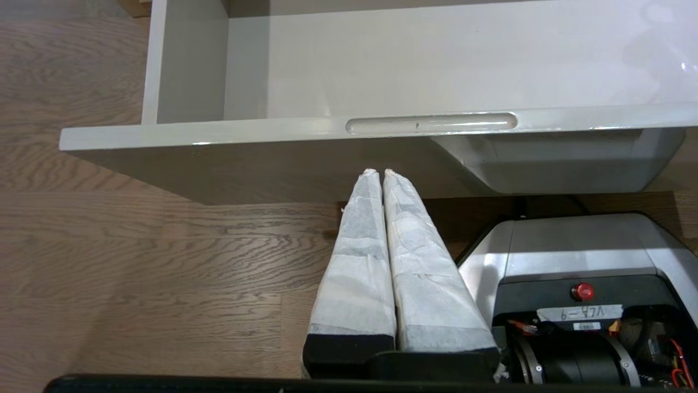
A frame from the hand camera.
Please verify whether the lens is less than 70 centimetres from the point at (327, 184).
Yes.
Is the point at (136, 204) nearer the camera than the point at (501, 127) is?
No.
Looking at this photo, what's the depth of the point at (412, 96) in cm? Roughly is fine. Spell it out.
Forty-nine centimetres.
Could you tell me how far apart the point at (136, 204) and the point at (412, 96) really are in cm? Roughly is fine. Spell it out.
Seventy-seven centimetres.
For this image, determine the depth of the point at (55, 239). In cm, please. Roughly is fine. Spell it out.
Ninety-one centimetres.
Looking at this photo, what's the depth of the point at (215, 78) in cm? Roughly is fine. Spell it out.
Forty-seven centimetres.
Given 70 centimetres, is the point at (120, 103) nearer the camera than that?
No.
